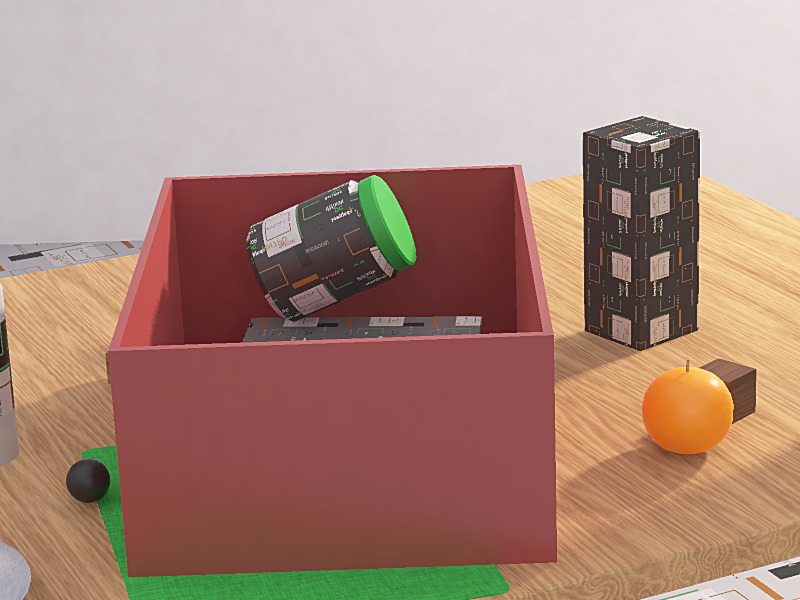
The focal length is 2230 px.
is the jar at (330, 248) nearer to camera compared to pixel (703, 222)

Yes.

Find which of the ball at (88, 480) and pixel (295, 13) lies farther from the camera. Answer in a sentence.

The more distant is pixel (295, 13).

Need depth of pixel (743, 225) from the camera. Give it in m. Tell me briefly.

Estimated at 2.24 m.

